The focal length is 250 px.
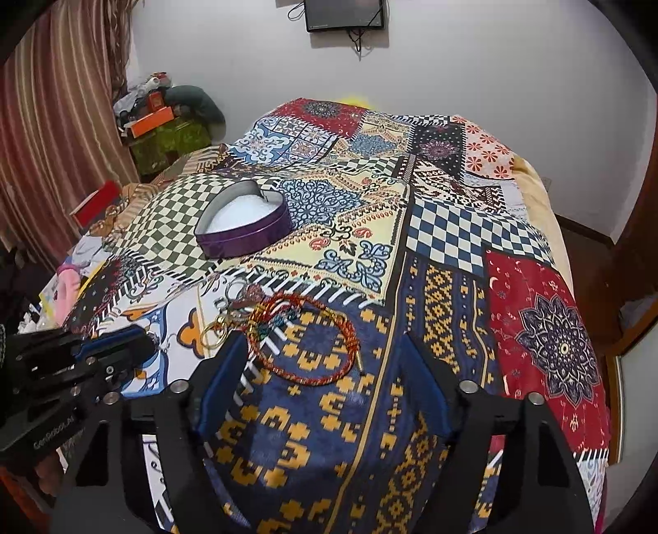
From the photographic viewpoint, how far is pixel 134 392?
0.108m

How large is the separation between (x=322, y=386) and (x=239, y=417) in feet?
0.149

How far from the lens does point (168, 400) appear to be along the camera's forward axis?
2.40 inches

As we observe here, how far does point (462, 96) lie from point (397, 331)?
138.7 centimetres

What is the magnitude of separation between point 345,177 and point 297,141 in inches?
10.55

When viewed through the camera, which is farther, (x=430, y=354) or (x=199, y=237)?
(x=199, y=237)

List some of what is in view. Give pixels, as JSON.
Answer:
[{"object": "red bracelet", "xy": [304, 341]}]

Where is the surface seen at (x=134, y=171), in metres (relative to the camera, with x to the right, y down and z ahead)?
(-1.316, -0.718, 1.342)

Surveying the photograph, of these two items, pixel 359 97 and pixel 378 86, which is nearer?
pixel 378 86

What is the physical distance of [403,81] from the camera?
0.979 meters

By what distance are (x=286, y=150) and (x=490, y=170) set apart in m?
0.468

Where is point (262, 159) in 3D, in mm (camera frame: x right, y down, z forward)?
(-121, -238, 489)

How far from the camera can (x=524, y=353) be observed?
14.1 centimetres

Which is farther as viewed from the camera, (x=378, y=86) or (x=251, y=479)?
(x=378, y=86)

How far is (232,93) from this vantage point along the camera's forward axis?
126.0cm

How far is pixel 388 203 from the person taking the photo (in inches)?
9.23

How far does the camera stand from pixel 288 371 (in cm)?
12.9

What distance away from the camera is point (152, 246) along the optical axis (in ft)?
0.856
